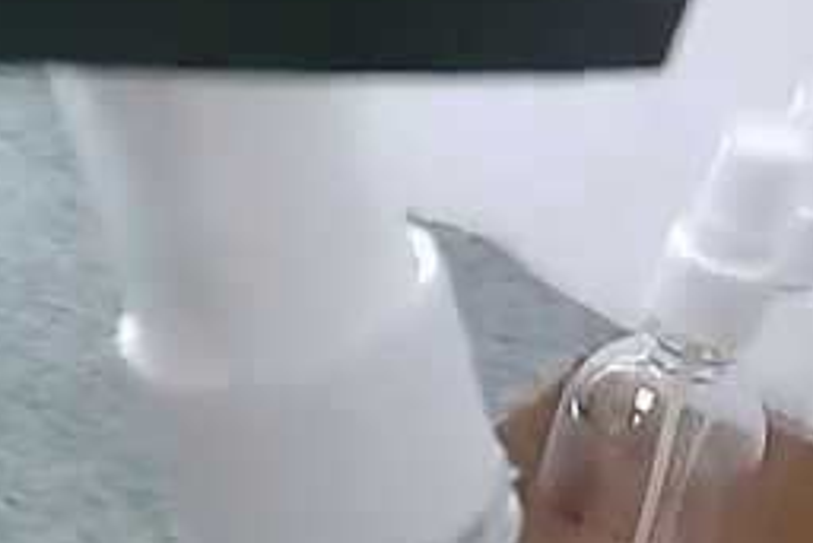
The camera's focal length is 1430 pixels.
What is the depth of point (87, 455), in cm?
38.7
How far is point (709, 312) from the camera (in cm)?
26.7
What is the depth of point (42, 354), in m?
0.427
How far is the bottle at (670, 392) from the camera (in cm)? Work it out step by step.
Actual size ≈ 3.9 cm
Opposite edges: (575, 373), (765, 411)
Size in the image = sqrt((765 - 575)^2 + (411 - 373)^2) = 194 px
Depth = focal length * actual size / size in the image = 1430 * 3.9 / 194 = 28.7 cm
